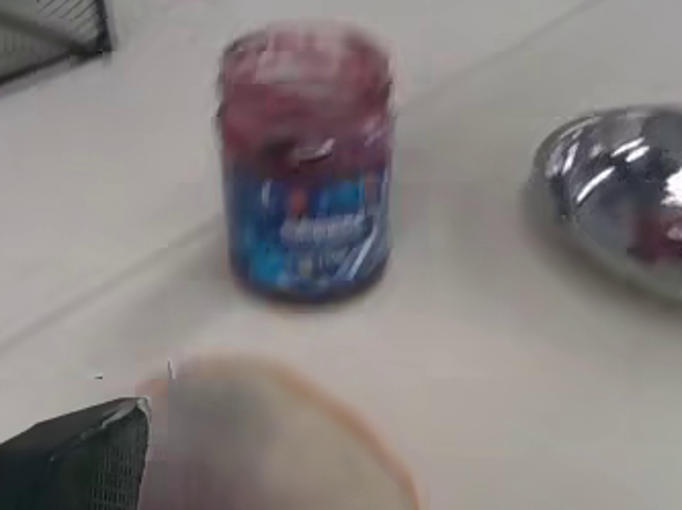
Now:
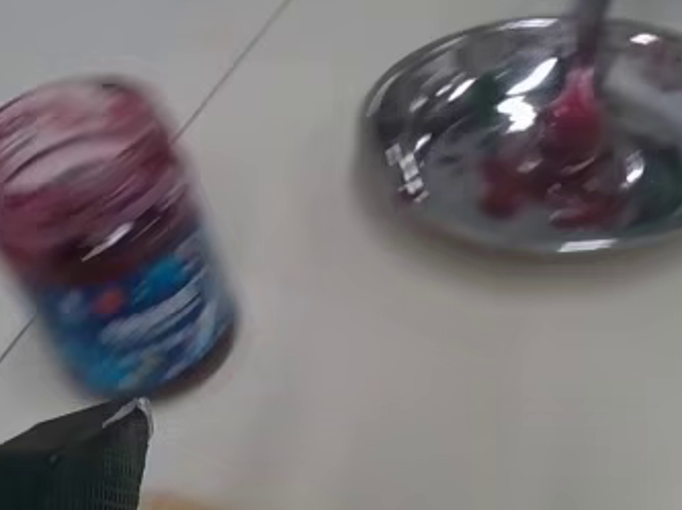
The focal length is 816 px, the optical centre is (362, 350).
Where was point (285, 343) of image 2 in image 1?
[419, 299]
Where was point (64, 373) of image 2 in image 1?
[231, 258]
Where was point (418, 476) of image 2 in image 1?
[499, 428]
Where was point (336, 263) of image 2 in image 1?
[483, 254]
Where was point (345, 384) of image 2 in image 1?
[459, 343]
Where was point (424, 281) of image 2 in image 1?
[555, 290]
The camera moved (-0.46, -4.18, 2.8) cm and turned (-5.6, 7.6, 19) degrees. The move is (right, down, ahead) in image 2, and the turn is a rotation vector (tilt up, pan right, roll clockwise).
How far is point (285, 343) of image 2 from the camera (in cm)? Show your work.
Match in image 1: (419, 299)
Lens distortion: small
Without the rotation = (419, 299) rotated by (5.6, -7.6, -19) degrees = (279, 221)
Shift in y = 221 - 343 = -122 px
Pixels from centre = 221 - 350 = -129 px
Depth = (focal length × move down - pixels from centre × move ahead) / shift = (816 × (-4.18) - (-129) × 2.8) / (-122) = (-3410.88 - (-361.2)) / (-122) = -3049.68 / (-122) = 25.0 cm
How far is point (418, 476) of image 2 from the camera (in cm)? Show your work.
Match in image 1: (499, 428)
Lens distortion: small
Without the rotation = (499, 428) rotated by (5.6, -7.6, -19) degrees = (396, 318)
Shift in y = 318 - 476 = -158 px
Pixels from centre = 318 - 350 = -32 px
Depth = (focal length × move down - pixels from centre × move ahead) / shift = (816 × (-4.18) - (-32) × 2.8) / (-158) = (-3410.88 - (-89.6)) / (-158) = -3321.28 / (-158) = 21.0 cm
